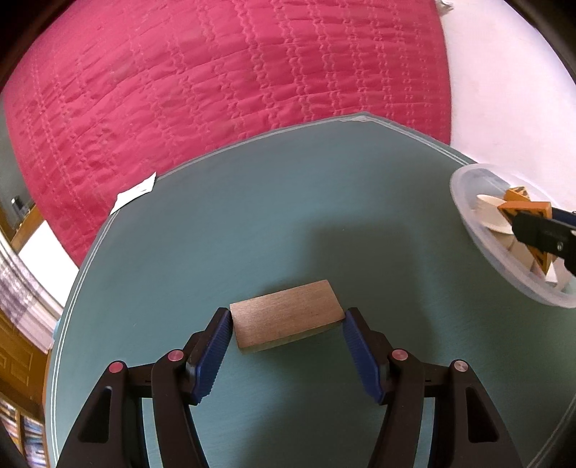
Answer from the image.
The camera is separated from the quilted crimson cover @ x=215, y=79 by 429 mm.
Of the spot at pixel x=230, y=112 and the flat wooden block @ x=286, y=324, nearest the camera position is the flat wooden block @ x=286, y=324.
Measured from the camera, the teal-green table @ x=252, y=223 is 255 mm away.
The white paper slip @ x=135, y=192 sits 467 mm from the camera.
